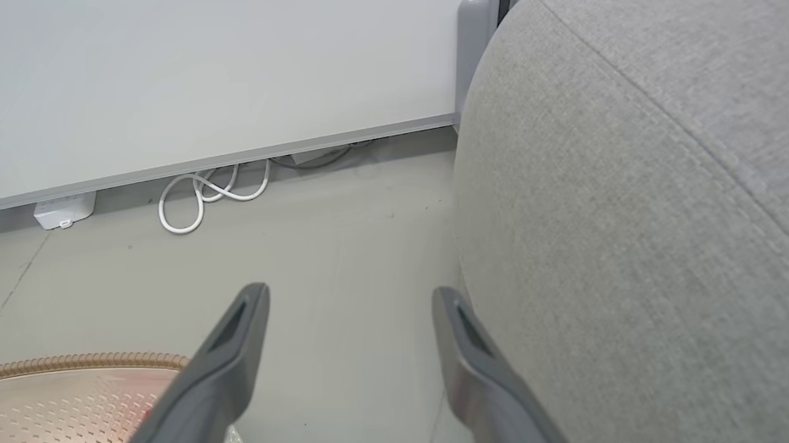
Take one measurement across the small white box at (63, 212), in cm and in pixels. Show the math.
Real size ≈ 9.8 cm
Endpoints: (35, 217), (93, 207)
Apparent size = sqrt((93 - 35)^2 + (217 - 207)^2) = 59 px
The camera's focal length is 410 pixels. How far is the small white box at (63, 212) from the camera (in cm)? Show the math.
Distance = focal length * real size / apparent size = 410 * 9.8 / 59 = 68.1 cm
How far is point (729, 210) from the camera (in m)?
0.120
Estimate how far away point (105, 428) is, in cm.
40.0
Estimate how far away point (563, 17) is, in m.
0.223
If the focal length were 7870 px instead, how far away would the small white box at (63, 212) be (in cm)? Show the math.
Distance = focal length * real size / apparent size = 7870 * 9.8 / 59 = 1307.2 cm
